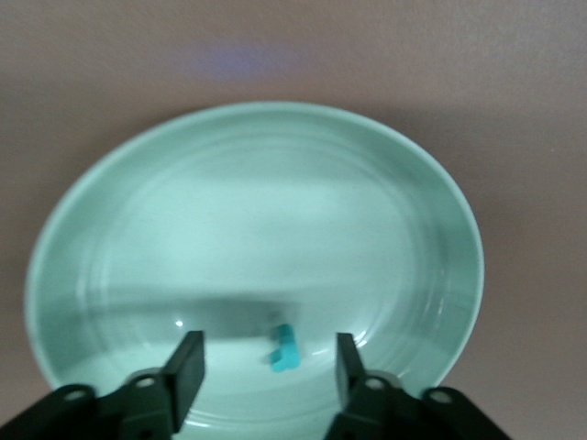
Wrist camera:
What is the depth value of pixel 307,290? approximately 0.181 m
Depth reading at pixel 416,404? approximately 0.109 m
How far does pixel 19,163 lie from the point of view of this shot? approximately 0.140 m
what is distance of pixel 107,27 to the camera approximately 0.126 m
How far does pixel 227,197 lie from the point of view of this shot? approximately 0.154 m
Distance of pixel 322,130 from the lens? approximately 0.140 m
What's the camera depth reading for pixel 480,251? approximately 0.158 m
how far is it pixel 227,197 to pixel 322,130 approximately 0.049 m
